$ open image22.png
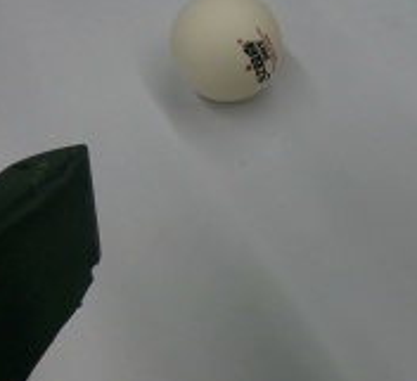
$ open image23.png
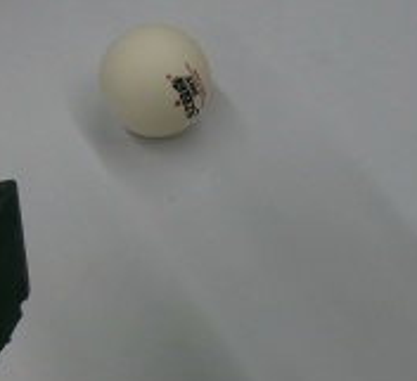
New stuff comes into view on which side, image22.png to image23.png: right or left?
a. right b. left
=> a.
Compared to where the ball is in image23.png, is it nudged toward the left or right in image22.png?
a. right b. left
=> a.
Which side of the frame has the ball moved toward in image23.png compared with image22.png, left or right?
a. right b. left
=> b.
